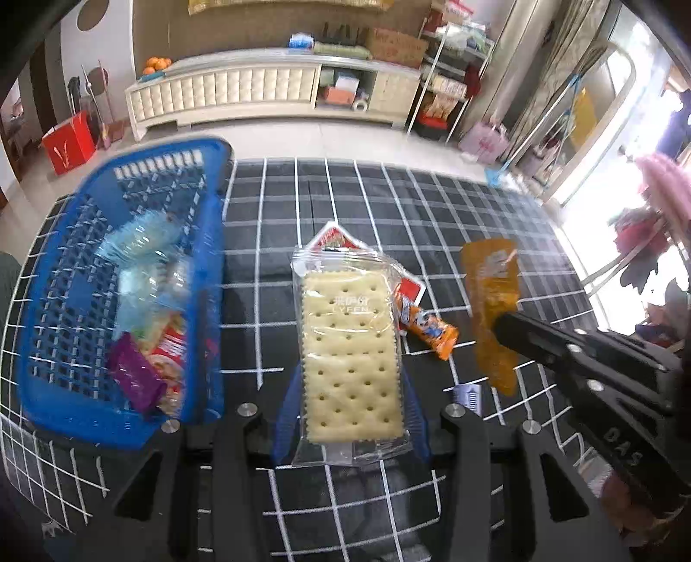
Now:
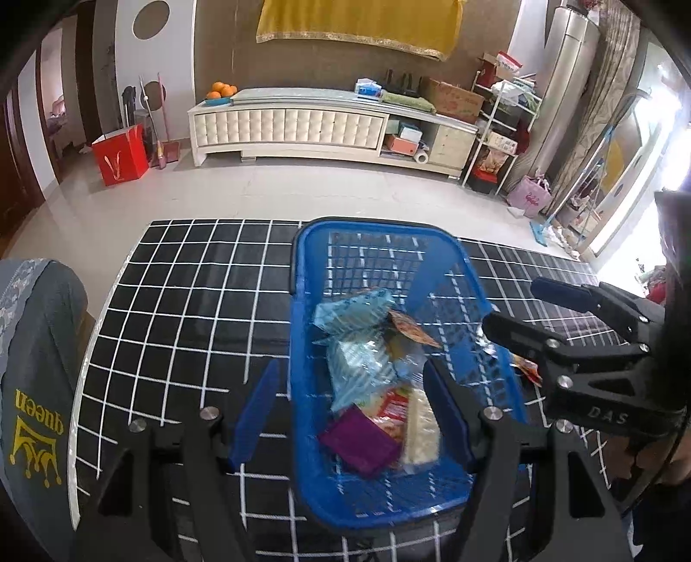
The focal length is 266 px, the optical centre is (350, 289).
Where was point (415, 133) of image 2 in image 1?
[351, 81]
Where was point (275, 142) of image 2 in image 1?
[208, 106]
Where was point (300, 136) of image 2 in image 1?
[231, 98]
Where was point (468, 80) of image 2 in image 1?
[414, 29]
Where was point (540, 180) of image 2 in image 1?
[496, 125]
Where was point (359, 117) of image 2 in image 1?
[289, 71]
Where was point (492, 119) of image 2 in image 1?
[437, 62]
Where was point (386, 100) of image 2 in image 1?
[318, 50]
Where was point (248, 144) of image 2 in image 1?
[183, 112]
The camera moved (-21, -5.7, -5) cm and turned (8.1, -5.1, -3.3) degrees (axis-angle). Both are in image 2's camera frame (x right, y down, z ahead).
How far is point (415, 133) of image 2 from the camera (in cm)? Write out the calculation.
In image 1: (351, 81)
Lens distortion: too large to triangulate
Estimated depth ≈ 135.2 cm
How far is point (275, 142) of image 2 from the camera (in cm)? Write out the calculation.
In image 1: (208, 106)
Lens distortion: too large to triangulate
Estimated depth ≈ 132.1 cm
